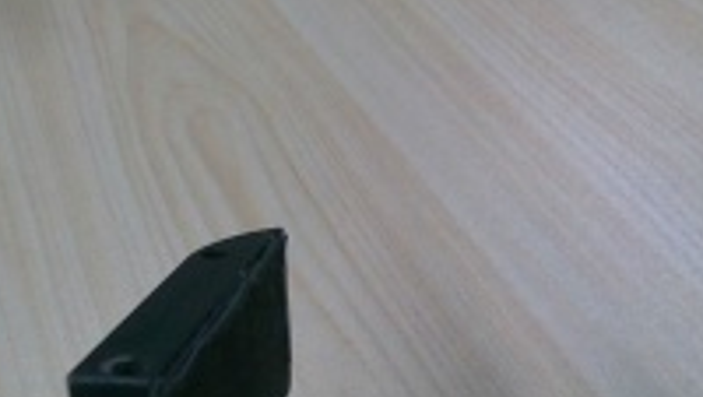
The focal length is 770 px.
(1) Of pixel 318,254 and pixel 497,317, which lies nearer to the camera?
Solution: Pixel 497,317
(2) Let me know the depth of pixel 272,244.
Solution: 9.5cm
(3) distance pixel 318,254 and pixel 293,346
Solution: 2.2cm
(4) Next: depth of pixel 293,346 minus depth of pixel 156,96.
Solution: -6.2cm
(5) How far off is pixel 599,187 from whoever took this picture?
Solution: 15.6cm
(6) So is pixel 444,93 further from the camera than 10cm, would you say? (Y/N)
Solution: Y
